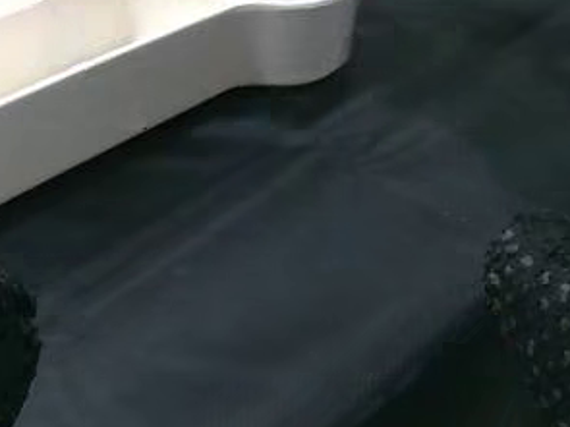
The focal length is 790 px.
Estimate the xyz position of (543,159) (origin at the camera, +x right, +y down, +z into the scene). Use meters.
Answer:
(0.084, -0.017, 0.268)

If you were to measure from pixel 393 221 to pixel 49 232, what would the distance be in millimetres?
103

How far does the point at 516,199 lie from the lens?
0.822ft

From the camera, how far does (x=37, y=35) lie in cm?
27.5

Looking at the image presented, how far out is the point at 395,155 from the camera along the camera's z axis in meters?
0.266

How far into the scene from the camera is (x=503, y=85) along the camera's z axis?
0.997 ft

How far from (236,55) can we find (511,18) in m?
0.131

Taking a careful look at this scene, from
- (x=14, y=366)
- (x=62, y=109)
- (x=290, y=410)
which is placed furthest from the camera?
(x=62, y=109)

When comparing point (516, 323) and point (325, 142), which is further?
point (325, 142)

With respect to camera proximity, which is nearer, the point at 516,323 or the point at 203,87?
the point at 516,323

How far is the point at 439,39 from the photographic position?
0.330 metres

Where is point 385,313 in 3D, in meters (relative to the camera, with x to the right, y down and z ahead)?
(0.026, 0.027, 0.214)

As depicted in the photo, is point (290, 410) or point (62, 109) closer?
point (290, 410)

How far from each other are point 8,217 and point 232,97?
0.094 meters

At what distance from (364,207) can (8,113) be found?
110mm

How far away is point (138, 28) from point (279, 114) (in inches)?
2.69

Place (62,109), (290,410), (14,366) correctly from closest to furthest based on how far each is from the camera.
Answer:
(14,366) → (290,410) → (62,109)

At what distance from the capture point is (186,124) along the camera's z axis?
27.3cm

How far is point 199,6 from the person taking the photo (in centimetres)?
28.7

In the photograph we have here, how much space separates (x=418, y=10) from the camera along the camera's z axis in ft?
1.146

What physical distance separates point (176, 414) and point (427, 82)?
0.170 metres

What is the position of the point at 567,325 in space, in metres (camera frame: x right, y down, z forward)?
(0.029, 0.012, 0.086)

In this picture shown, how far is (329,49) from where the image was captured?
0.299 meters
